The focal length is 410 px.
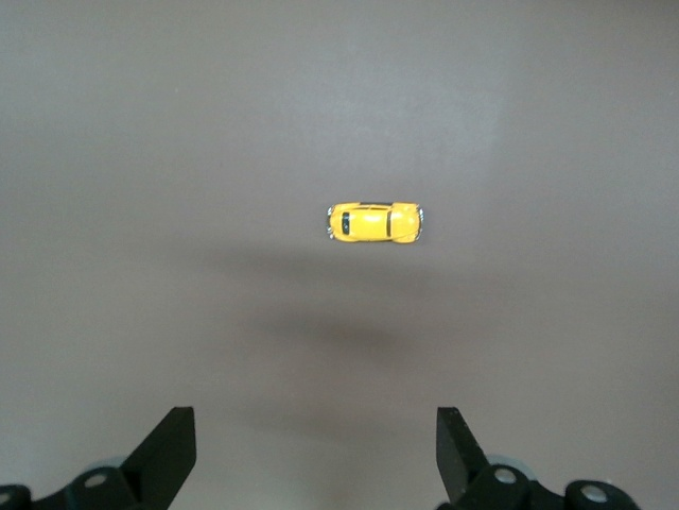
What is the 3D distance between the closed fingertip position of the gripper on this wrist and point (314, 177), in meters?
0.332

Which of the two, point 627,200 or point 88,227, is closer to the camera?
point 627,200

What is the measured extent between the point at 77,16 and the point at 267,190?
0.272m

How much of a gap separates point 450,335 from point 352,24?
359 mm

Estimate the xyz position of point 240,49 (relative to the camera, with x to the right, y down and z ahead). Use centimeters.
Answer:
(-10.9, -22.3, 43.4)

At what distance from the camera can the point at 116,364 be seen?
0.522 meters

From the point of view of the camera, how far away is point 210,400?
523 millimetres

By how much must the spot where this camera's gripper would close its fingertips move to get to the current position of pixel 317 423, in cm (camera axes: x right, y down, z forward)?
(-2.2, 14.6, 35.7)

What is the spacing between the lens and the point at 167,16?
432 millimetres

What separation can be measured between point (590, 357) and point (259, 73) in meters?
0.496

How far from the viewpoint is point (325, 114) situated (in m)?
0.443

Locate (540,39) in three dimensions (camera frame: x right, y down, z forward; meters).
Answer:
(0.202, -0.224, 0.416)

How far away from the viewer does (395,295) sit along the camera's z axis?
482 mm

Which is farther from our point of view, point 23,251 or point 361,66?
point 23,251

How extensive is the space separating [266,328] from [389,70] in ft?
1.060

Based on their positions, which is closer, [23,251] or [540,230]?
[540,230]

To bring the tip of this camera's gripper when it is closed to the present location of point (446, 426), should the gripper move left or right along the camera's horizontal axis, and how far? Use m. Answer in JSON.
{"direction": "right", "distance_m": 0.044}

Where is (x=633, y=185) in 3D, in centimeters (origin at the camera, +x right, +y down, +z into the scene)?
(31.3, -8.0, 43.8)

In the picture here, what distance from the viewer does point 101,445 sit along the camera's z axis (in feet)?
1.801

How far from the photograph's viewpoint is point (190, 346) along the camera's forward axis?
509 mm

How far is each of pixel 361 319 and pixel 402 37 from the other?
311 millimetres

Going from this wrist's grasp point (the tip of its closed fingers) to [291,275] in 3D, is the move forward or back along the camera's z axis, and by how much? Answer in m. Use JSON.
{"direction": "forward", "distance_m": 0.319}

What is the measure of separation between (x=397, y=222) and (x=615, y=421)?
366 mm

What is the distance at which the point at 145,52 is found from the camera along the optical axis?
0.440 m

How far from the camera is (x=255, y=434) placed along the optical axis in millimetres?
529
